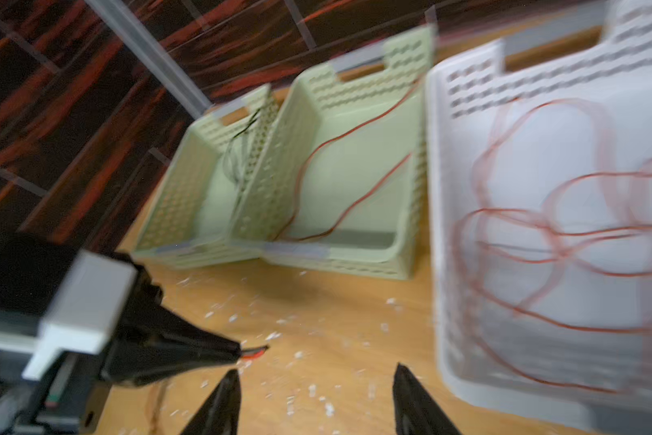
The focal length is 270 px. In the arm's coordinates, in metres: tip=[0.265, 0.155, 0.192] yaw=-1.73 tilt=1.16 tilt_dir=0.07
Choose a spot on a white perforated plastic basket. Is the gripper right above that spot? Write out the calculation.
White perforated plastic basket: at (630, 74)
Spot straight below the gripper: (416, 414)
Offset right in the picture ≈ 0.255 m
Offset up in the picture ≈ 0.239 m
Picture right, in the arm's axes = (cos(yaw), sin(yaw)) = (cos(-1.73), sin(-1.73)) = (-0.159, -0.987)
Picture up, in the arm's axes = (-sin(yaw), cos(yaw)) = (0.987, -0.159)
Move = offset right · picture right + offset up · picture up = 0.255 · (-0.159, -0.987) + 0.239 · (0.987, -0.159) = (0.195, -0.290) m
Target = tip + move = (0.265, 0.155) + (0.195, -0.290) = (0.460, -0.135) m
Distance to move = √(0.195² + (-0.290)²) = 0.349 m
Lined up (within 0.02 m)? 0.349 ≥ 0.02, so no
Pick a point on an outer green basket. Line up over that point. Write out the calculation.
Outer green basket: at (363, 233)
Spot straight below the gripper: (416, 414)
Offset right in the picture ≈ -0.021 m
Offset up in the picture ≈ 0.174 m
Picture right, in the arm's axes = (cos(yaw), sin(yaw)) = (cos(-1.73), sin(-1.73)) = (-0.159, -0.987)
Picture up, in the arm's axes = (-sin(yaw), cos(yaw)) = (0.987, -0.159)
Move = offset right · picture right + offset up · picture up = -0.021 · (-0.159, -0.987) + 0.174 · (0.987, -0.159) = (0.175, -0.007) m
Target = tip + move = (0.265, 0.155) + (0.175, -0.007) = (0.440, 0.148) m
Distance to move = √(0.175² + (-0.007)²) = 0.175 m
Lined up to begin with (within 0.02 m)? 0.175 ≥ 0.02, so no
